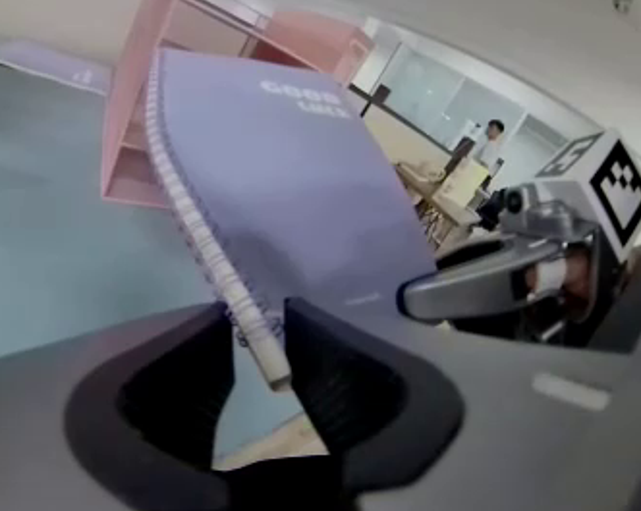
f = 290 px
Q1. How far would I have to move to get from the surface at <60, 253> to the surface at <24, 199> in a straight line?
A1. 0.078 m.

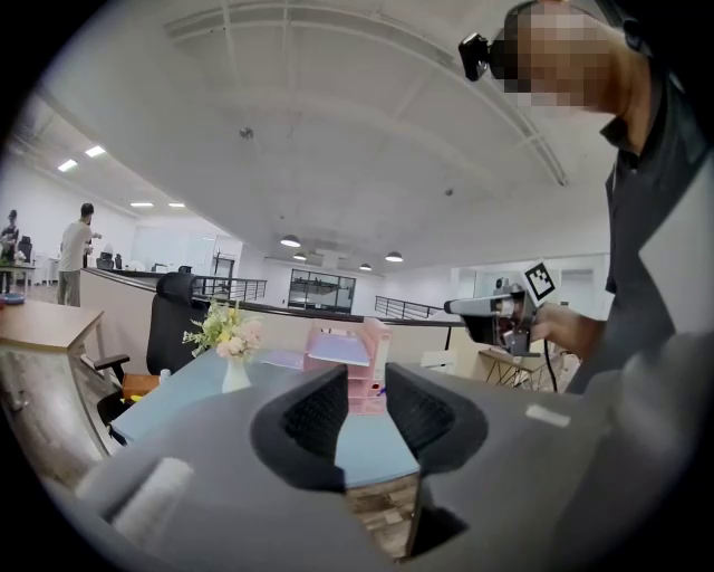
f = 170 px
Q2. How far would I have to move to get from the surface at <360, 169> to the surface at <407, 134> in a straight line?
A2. 1.148 m.

